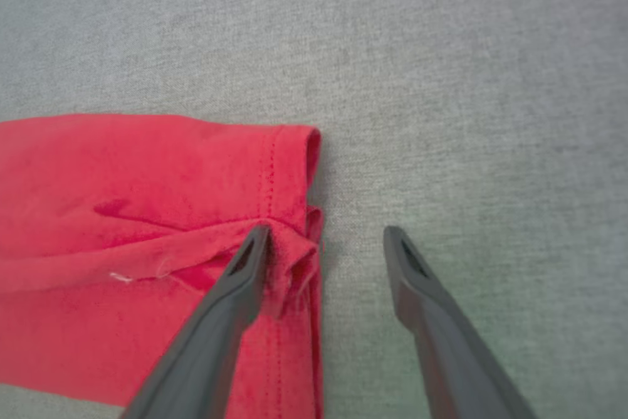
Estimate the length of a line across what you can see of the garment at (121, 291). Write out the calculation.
True size: about 13.4 cm
Edges: (121, 115), (121, 404)
Apparent size = 404 - 115 = 289 px
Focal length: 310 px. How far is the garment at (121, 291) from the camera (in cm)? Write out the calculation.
Depth = focal length * true size / apparent size = 310 * 13.4 / 289 = 14.4 cm
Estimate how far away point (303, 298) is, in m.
0.11
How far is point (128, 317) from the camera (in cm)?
13.5
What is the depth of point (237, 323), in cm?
7.8
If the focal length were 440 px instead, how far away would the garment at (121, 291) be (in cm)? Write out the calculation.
Depth = focal length * true size / apparent size = 440 * 13.4 / 289 = 20.4 cm
